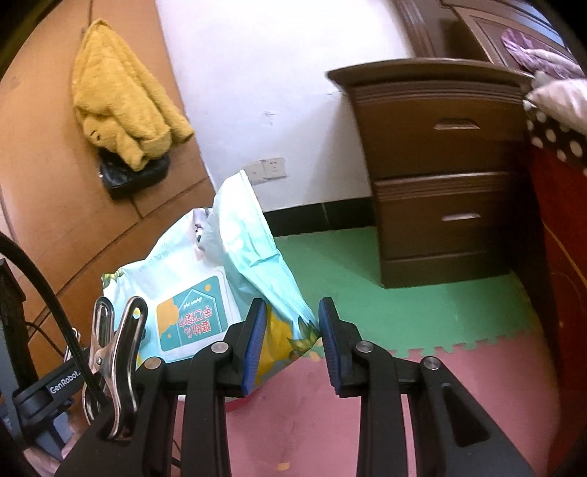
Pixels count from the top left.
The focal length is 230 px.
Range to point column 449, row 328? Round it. ~0.38 m
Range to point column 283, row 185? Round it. ~0.88 m
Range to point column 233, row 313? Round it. ~0.14 m
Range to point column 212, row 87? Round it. ~0.71 m
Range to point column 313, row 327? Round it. ~0.12 m
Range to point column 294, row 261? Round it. ~0.80 m
